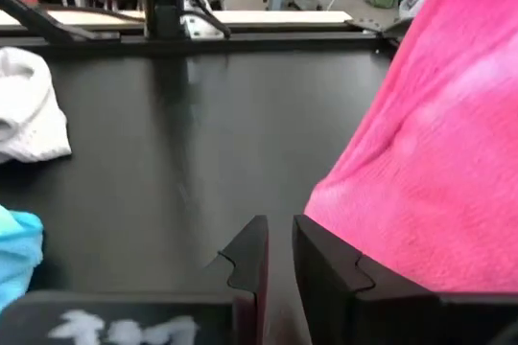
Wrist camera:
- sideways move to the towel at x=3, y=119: left 20.1 centimetres
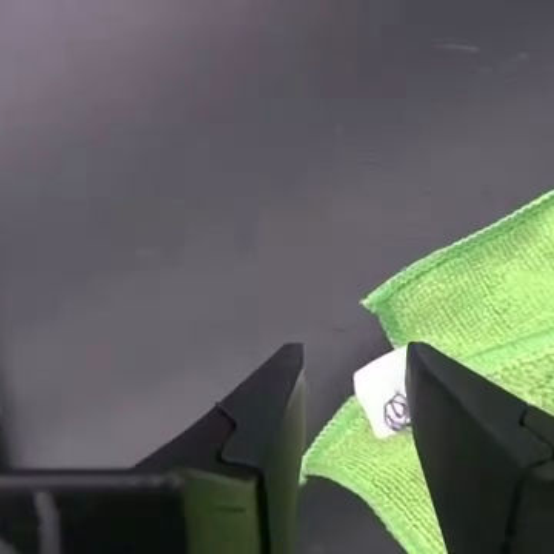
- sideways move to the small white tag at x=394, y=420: right 1.2 centimetres
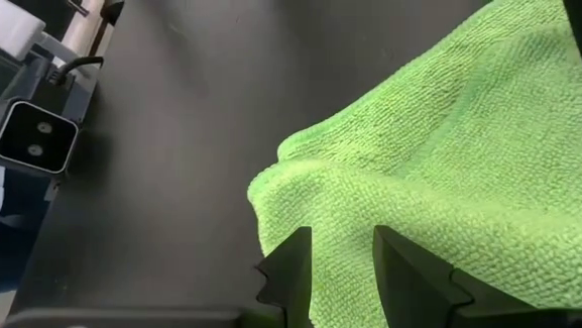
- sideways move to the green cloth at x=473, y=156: right 5.1 centimetres
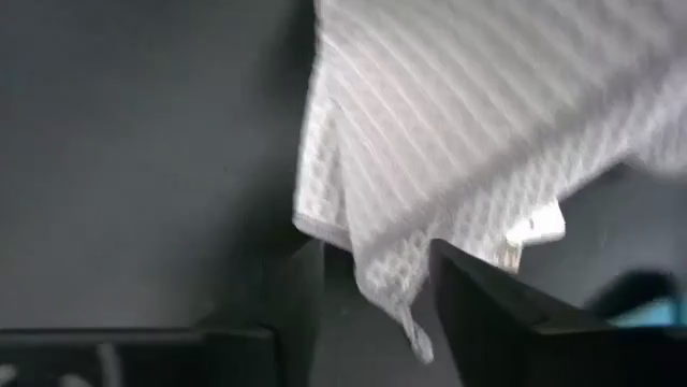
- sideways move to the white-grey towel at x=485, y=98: right 4.7 centimetres
